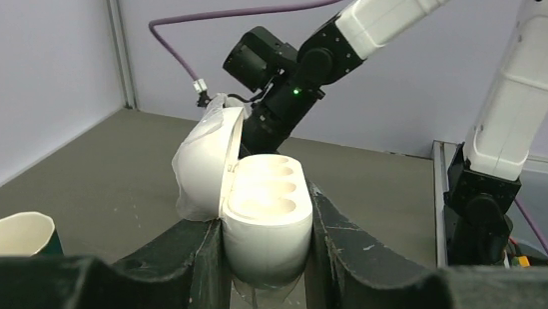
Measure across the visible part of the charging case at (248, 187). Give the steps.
True size ≈ 5.2 cm
Opposite edges: (207, 121), (301, 273)
Size in the image = √((301 − 207)² + (273 − 121)²) = 179 px
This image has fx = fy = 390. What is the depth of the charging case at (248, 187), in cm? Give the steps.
Distance = focal length × true size ÷ size in the image = 390 × 5.2 ÷ 179 = 11.3 cm
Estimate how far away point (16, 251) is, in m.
0.43
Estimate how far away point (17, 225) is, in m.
0.43
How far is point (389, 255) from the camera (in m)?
0.08
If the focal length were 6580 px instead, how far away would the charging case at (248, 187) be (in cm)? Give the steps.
Distance = focal length × true size ÷ size in the image = 6580 × 5.2 ÷ 179 = 191.2 cm
